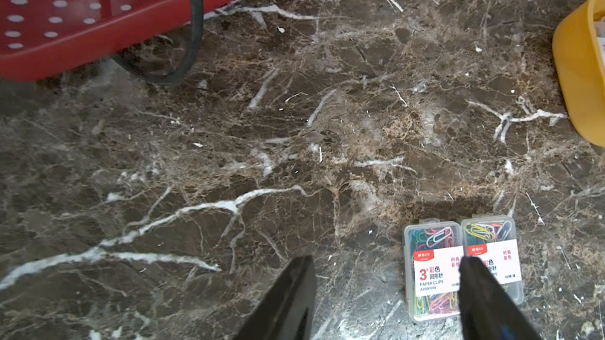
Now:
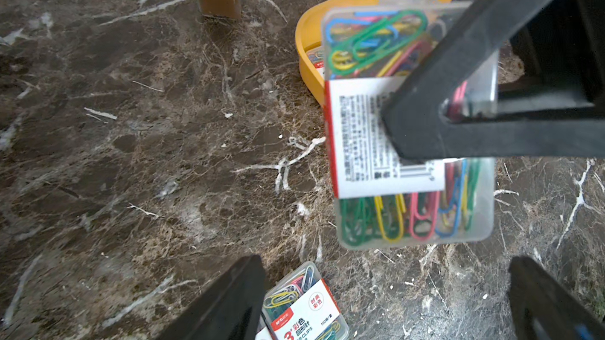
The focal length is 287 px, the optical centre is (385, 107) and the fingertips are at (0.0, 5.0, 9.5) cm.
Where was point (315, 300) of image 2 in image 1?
[506, 253]
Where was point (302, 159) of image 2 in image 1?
[523, 122]
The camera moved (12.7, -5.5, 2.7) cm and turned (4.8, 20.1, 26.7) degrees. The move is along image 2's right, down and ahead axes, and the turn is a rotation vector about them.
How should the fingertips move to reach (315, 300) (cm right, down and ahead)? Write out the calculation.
In image 1: (506, 253)
Lens distortion: small
Corrected for the turn = (506, 253) rotated by (-4.8, -20.1, -26.7) degrees = (457, 221)
Disparity in x = 457 - 315 = 142 px
Pixels from centre = 457 - 385 = 72 px
Depth = (focal length * move right - pixels from centre * move ahead) / disparity = (287 * 12.7 - 72 * 2.7) / 142 = (3644.9 - 194.4) / 142 = 3450.5 / 142 = 24.3 cm
Right of the camera: about -5.9 cm
Down from the camera: about 15.3 cm
From the fingertips = (right, down, depth) - fingertips = (-5.9, 15.3, 24.3) - (0.0, 5.0, 9.5) = (-5.9, 10.3, 14.8) cm
Would the fingertips close on that exact spot? no
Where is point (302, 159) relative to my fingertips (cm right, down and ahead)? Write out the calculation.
In image 1: (523, 122)
Lens distortion: small
Corrected for the turn = (523, 122) rotated by (-4.8, -20.1, -26.7) degrees = (414, 107)
Disparity in x = 414 - 302 = 112 px
Pixels from centre = 414 - 385 = 29 px
Depth = (focal length * move right - pixels from centre * move ahead) / disparity = (287 * 12.7 - 29 * 2.7) / 112 = (3644.9 - 78.3) / 112 = 3566.6 / 112 = 31.8 cm
Right of the camera: about -9.2 cm
Down from the camera: about 5.4 cm
From the fingertips = (right, down, depth) - fingertips = (-9.2, 5.4, 31.8) - (0.0, 5.0, 9.5) = (-9.2, 0.4, 22.3) cm
Would the fingertips close on that exact spot? no
